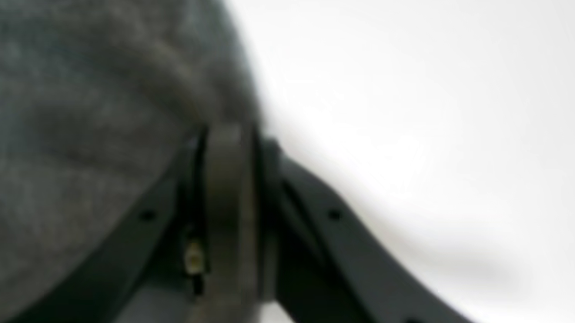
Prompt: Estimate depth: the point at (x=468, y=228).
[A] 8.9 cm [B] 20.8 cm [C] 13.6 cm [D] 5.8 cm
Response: [C]

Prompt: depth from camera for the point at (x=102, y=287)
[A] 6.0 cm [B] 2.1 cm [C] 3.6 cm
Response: [A]

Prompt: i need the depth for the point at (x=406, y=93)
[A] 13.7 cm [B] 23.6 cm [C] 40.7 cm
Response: [A]

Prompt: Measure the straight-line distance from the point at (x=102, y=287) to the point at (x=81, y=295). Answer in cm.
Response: 0.3 cm

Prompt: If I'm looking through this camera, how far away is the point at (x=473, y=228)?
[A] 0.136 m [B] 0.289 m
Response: [A]

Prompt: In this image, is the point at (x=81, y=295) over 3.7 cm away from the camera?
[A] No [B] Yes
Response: [B]

